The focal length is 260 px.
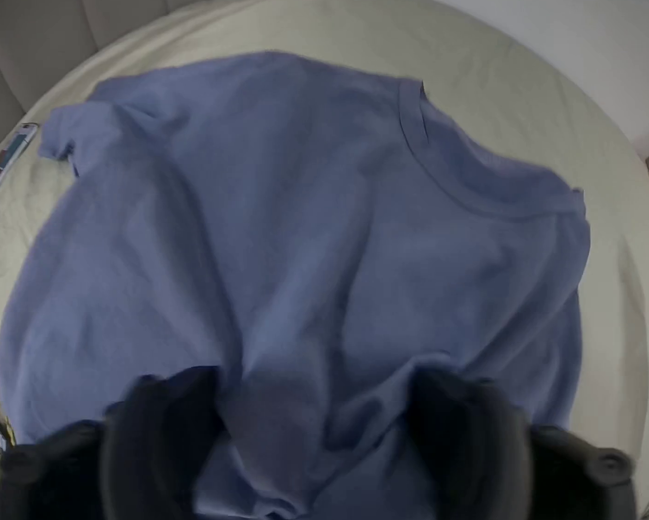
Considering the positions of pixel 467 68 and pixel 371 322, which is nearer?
pixel 371 322

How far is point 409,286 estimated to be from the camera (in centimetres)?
15.6

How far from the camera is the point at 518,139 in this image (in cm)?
21.1

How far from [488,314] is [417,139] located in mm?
145

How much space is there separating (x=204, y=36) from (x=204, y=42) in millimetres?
26

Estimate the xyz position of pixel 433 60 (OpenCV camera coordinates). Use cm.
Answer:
(14.7, -26.2, 26.2)

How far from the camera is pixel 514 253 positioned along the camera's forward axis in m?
0.163

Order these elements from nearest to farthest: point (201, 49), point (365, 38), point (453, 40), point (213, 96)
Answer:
point (213, 96) < point (201, 49) < point (365, 38) < point (453, 40)

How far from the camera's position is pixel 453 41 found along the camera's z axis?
0.326m

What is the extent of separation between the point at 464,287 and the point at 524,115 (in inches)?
10.87

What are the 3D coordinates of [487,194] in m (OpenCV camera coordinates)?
(0.129, -0.051, 0.179)

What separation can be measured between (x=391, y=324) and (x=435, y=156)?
137mm

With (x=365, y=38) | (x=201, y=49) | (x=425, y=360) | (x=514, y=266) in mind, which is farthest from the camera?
(x=365, y=38)

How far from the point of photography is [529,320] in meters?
0.148

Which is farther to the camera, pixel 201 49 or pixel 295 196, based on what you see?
pixel 201 49

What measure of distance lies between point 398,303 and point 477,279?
0.195ft

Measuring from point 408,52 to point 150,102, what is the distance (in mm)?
312

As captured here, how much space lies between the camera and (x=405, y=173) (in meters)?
0.182

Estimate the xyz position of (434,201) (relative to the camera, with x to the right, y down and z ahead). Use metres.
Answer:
(0.079, -0.042, 0.176)

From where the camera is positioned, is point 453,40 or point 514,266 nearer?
point 514,266

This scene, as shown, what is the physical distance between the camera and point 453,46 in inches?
12.13

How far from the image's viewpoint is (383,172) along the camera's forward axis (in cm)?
18.0

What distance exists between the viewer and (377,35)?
279 mm
